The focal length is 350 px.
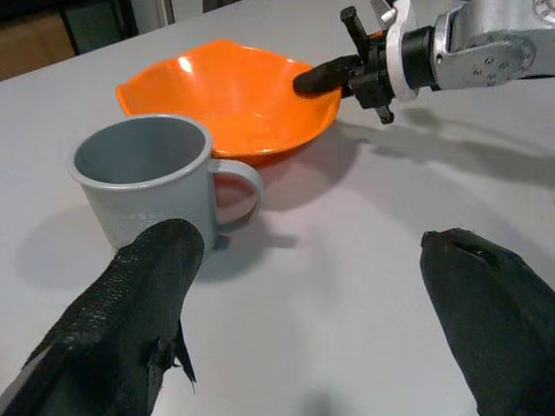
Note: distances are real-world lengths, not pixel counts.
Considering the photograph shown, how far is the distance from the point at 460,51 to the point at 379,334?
21.2cm

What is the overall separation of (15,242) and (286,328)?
8.72 inches

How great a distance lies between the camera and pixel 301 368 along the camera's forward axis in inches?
7.87

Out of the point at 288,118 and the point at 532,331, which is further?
the point at 288,118

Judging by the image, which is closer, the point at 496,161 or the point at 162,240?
the point at 162,240

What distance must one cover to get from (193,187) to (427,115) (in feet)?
1.06

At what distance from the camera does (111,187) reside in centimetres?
18.5

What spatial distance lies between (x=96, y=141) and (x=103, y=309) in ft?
0.64

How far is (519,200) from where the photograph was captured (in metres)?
0.31

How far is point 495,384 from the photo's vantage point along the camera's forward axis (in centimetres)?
7.1

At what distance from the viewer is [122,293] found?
0.06 m

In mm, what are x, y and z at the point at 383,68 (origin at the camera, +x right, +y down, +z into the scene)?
(88, -118, 297)

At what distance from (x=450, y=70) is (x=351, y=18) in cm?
9.1

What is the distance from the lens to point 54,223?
28.5cm

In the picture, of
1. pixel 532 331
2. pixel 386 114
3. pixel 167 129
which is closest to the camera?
pixel 532 331

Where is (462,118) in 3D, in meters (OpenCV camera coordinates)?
(0.215, -0.105, 0.412)

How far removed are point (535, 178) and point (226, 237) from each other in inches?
11.52

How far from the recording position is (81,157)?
213 millimetres

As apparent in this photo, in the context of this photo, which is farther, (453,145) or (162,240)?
(453,145)

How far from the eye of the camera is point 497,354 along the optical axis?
0.231ft

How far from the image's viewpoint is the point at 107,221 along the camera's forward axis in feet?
0.68

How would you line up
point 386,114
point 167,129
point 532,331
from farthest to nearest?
point 386,114, point 167,129, point 532,331

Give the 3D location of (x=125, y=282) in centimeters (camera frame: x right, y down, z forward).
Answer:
(-2.9, 1.4, 6.6)
